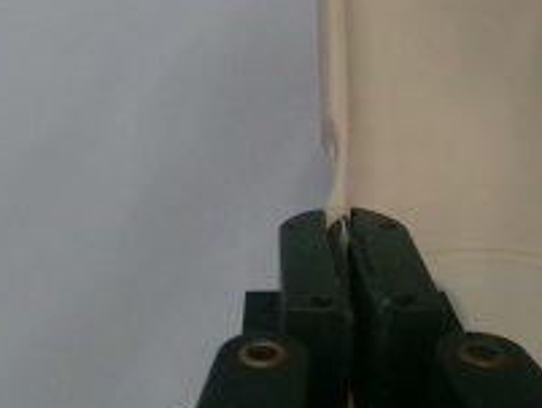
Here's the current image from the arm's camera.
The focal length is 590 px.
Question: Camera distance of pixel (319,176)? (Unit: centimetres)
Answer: 22.9cm

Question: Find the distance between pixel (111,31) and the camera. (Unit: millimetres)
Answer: 263mm

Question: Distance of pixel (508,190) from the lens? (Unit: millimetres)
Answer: 123mm

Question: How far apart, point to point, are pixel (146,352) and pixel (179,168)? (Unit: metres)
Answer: 0.073m

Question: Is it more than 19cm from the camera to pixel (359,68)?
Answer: No

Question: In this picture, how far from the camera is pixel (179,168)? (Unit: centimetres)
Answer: 23.7cm

